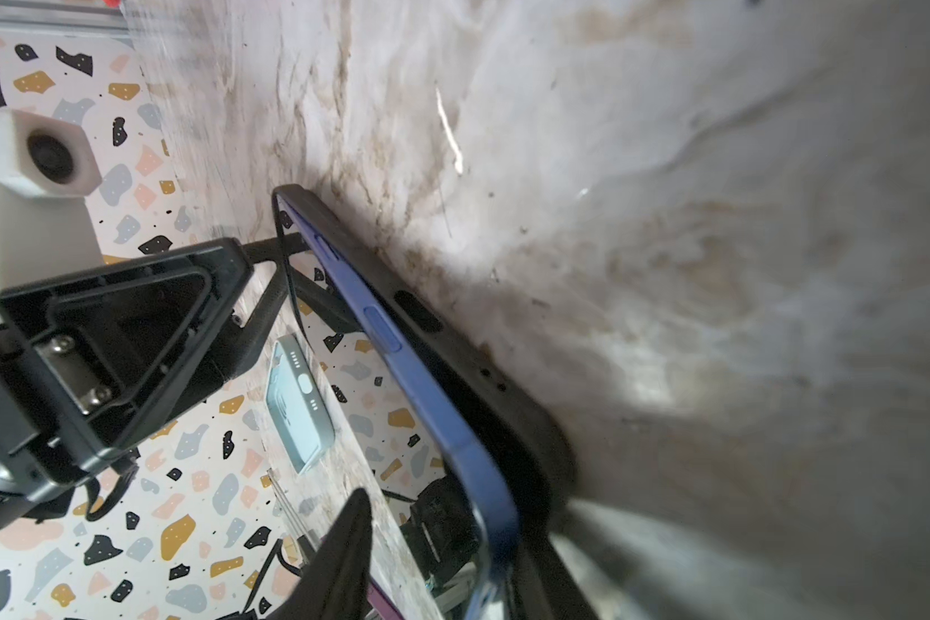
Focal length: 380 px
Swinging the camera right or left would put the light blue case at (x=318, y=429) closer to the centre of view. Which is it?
left

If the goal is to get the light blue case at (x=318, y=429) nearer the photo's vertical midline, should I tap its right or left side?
left

